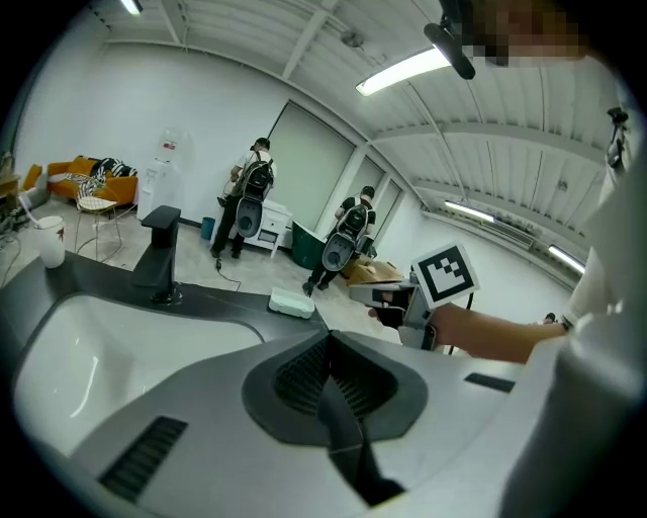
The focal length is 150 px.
Tell me by how much point <419, 205> is farther from the camera than point <237, 243>. Use a full sentence. The depth offset of point <419, 205> relative to point <237, 243> is 227 cm.
distance camera point <378, 166>
Use a full sentence. The camera is separated from point <378, 166> by 316 cm.
What's the distance to point <387, 203> from the camera position? Use a full sentence. The depth of point <387, 203> is 384 cm.
